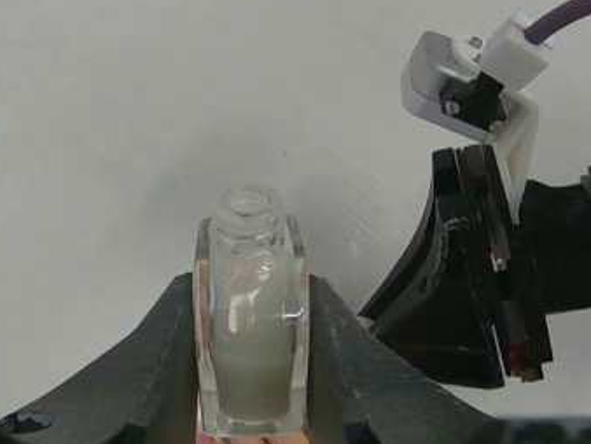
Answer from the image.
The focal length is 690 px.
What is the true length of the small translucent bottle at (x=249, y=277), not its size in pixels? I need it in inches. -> I'd guess 1.9 inches.
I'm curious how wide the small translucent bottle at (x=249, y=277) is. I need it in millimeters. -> 20 millimeters
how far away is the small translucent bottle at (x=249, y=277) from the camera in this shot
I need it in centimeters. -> 12.5 centimeters or so.
